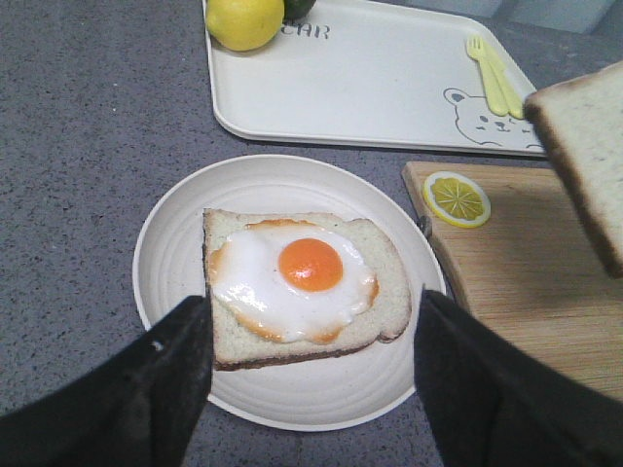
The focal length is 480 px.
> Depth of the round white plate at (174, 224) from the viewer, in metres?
roughly 0.318 m
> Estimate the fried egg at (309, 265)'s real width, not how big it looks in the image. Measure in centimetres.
roughly 8.8 cm
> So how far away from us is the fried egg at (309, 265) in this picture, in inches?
roughly 11.8 in
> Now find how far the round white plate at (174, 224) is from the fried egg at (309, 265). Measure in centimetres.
roughly 9.5 cm
